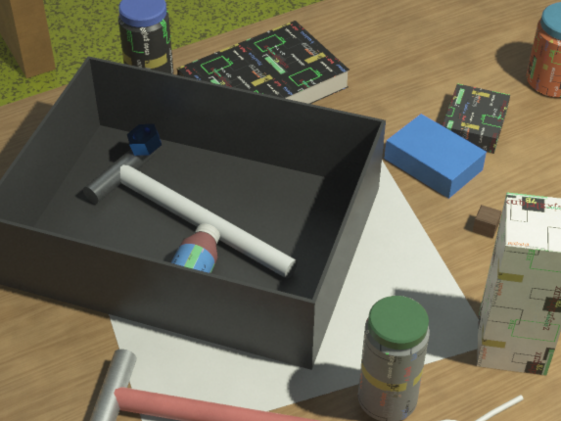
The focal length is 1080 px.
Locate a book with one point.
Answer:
(275, 66)

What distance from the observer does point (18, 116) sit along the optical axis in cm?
150.4

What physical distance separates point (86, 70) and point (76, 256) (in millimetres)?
308

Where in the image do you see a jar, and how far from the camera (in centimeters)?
[393,358], 107.7 centimeters

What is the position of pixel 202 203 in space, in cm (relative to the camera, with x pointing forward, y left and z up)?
(138.6, 10.1, 0.9)

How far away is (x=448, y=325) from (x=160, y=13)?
0.564 meters

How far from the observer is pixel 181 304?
1.204 metres

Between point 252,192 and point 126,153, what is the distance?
17.3 centimetres

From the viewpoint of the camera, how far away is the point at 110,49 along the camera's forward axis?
2.690 m

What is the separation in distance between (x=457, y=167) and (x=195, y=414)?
0.482 metres

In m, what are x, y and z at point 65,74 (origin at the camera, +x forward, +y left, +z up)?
(2.621, 0.526, 0.331)

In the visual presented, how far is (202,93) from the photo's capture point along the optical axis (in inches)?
54.39

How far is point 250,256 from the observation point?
4.293 ft

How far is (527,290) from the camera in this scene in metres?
1.112

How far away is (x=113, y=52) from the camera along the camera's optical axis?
8.799 feet

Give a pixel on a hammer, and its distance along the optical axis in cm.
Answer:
[185, 210], 134.6 cm

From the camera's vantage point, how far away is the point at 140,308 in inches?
48.65
